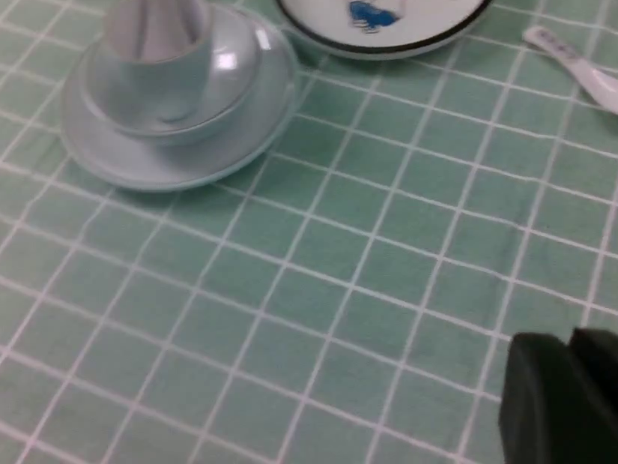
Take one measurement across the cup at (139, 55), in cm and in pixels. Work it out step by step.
Real size ≈ 7.4 cm
Opposite edges: (99, 42), (208, 79)
Apparent size = √((208 − 99)² + (79 − 42)²) = 115 px
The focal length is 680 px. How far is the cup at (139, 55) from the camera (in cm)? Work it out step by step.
Depth = focal length × real size ÷ apparent size = 680 × 7.4 ÷ 115 = 43.8 cm
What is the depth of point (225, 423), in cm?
41.0
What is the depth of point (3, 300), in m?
0.460
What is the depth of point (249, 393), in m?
0.418
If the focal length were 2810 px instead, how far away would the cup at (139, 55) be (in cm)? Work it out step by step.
Depth = focal length × real size ÷ apparent size = 2810 × 7.4 ÷ 115 = 180.8 cm
